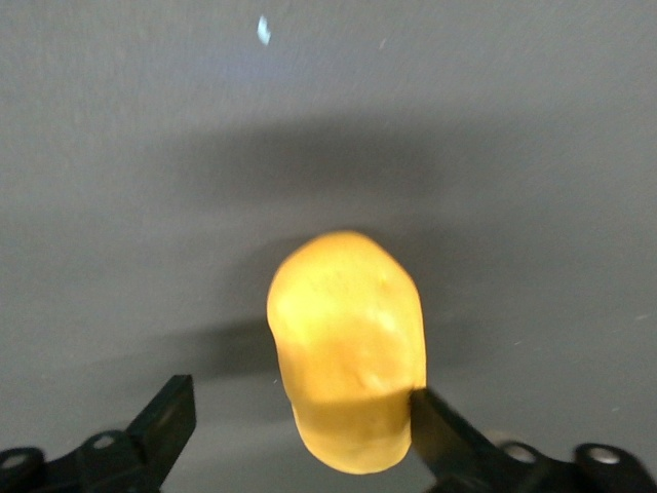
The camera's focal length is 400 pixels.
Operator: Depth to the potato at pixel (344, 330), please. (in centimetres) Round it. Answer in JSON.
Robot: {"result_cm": 13}
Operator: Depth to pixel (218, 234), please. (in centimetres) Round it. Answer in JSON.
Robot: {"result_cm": 16}
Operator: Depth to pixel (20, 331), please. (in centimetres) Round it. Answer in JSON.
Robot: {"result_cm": 17}
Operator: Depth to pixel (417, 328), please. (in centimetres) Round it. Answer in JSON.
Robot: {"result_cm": 14}
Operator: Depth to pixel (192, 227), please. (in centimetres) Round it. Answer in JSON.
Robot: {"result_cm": 16}
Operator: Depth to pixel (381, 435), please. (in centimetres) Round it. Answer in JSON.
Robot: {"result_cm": 14}
